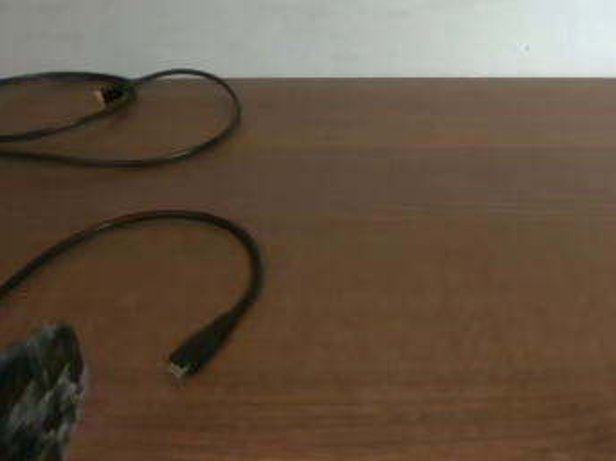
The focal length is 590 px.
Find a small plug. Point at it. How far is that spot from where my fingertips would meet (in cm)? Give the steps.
Where the fingertips would meet: at (368, 359), depth ≈ 9.5 cm
Small plug: at (199, 348), depth ≈ 30.9 cm
Forward = object depth − fingertip depth = 30.9 − 9.5 = 21.4 cm
Right of the fingertips ≈ -9.2 cm
Down from the fingertips ≈ 7.0 cm
Total distance = √(forward² + right² + down²) = √(21.4² + (-9.2)² + 7.0²) = 24.3 cm
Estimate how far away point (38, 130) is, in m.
0.529
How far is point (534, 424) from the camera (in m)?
0.274
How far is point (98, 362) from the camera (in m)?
0.307
